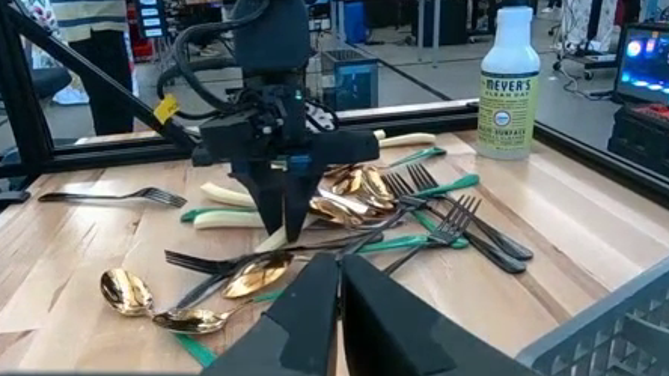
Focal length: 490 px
Input: What's the distance from my viewpoint to point (452, 182)?
[1] 43 inches
[2] 81 inches
[3] 23 inches
[4] 152 inches
Output: [3] 23 inches
Input: Point (277, 18) vs point (410, 184), which is nearer the lens?
[1] point (277, 18)
[2] point (410, 184)
Output: [1] point (277, 18)
Input: what is distance of point (588, 84) to the camera
[1] 150 inches
[2] 288 inches
[3] 1069 inches
[4] 555 inches
Output: [1] 150 inches
Input: please estimate depth for point (415, 306)
[1] 2 inches
[2] 3 inches
Output: [2] 3 inches
Input: Not the pixel distance, the real one: how far is point (588, 84) from point (410, 184)?
[1] 75 inches
[2] 148 inches
Output: [2] 148 inches
Input: Compute the depth of point (431, 265) in camera coordinates.
[1] 17 inches
[2] 9 inches
[3] 5 inches
[4] 32 inches
Output: [1] 17 inches
Input: At what distance from the camera does point (404, 260) appear?
[1] 7 inches
[2] 11 inches
[3] 17 inches
Output: [3] 17 inches
Input: Please estimate how far point (404, 260) lies from point (452, 182).
[1] 7 inches
[2] 12 inches
Output: [1] 7 inches
